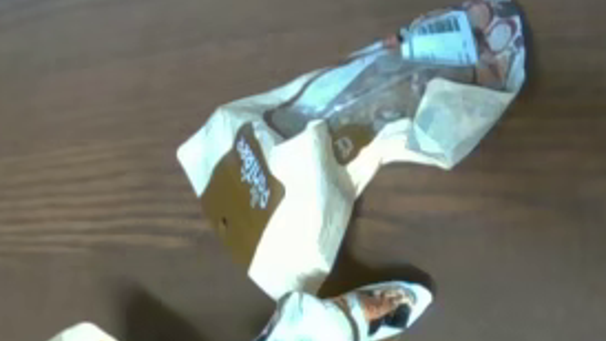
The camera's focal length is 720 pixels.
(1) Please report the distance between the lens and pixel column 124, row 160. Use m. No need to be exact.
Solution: 0.50m.
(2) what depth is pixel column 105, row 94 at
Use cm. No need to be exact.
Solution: 53cm.
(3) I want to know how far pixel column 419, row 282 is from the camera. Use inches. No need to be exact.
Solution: 16in.
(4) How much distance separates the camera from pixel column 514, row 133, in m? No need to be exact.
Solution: 0.42m.
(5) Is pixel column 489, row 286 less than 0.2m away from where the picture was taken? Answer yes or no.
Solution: No.
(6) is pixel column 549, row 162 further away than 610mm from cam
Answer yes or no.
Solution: No.
